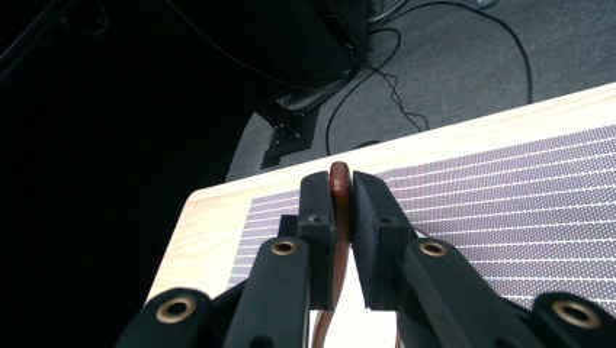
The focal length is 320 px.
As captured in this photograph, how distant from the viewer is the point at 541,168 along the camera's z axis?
0.249 meters

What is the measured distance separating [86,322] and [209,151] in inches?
29.42

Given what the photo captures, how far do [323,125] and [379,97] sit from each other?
310 millimetres

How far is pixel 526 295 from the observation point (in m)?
0.216

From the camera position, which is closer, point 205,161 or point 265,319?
point 265,319

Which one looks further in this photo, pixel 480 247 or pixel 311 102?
pixel 311 102

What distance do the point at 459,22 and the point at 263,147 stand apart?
108.0 cm

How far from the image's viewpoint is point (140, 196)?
1098mm

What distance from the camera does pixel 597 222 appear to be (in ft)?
0.694

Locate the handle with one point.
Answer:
(339, 177)

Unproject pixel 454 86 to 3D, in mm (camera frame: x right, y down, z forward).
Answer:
(566, -339, 1216)

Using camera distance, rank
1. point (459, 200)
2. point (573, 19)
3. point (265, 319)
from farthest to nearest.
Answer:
point (573, 19), point (459, 200), point (265, 319)

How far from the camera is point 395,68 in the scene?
4.825 ft

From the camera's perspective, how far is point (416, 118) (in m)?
1.250

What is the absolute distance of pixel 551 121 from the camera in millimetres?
263

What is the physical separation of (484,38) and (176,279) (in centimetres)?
136.9

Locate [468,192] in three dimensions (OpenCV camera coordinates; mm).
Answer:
(141, 16, 276)

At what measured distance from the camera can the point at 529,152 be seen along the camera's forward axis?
10.25 inches
